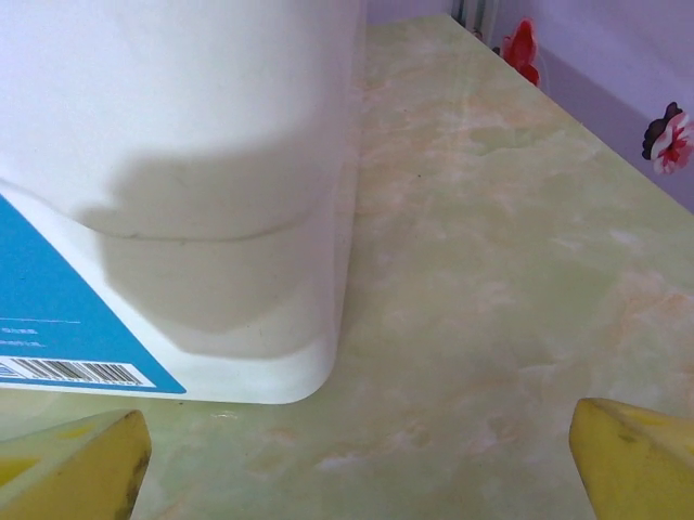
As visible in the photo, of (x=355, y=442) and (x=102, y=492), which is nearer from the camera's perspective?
(x=102, y=492)

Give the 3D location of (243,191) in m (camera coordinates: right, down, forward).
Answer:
(-0.017, -0.011, 0.066)

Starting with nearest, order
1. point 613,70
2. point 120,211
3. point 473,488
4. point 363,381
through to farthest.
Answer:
point 120,211 < point 473,488 < point 363,381 < point 613,70

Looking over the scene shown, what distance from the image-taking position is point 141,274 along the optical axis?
0.289ft

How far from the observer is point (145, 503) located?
0.464 feet

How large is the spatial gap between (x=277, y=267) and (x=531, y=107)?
27.3 centimetres

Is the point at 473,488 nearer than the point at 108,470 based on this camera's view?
No

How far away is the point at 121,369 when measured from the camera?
133 mm

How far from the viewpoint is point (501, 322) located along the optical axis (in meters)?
0.182

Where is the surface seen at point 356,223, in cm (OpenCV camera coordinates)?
(0.3, -2.0, 22.5)

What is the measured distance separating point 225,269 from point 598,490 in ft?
0.296

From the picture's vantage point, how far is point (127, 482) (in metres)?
0.087

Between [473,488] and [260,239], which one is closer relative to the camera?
[260,239]

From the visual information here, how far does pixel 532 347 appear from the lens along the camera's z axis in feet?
0.569

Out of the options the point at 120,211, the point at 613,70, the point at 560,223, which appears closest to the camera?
the point at 120,211

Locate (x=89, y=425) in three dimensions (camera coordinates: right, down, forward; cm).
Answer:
(-5.1, 3.2, 8.1)

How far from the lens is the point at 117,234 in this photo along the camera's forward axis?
0.077 m

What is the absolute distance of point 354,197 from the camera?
0.773 feet

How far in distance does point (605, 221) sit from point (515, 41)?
0.895ft

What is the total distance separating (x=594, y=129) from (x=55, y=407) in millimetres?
399

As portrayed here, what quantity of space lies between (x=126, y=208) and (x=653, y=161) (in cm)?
35.5

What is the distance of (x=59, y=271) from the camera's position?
0.294 ft

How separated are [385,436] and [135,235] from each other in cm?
11.5
